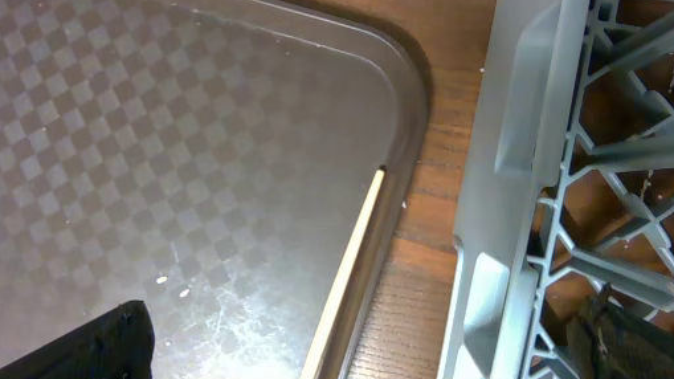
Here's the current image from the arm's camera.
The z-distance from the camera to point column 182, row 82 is 25 cm.
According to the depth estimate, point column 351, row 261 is 24 cm from the camera.
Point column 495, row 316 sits 15 cm from the camera.
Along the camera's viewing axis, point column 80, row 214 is 26 cm out.
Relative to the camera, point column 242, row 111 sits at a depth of 25 cm.
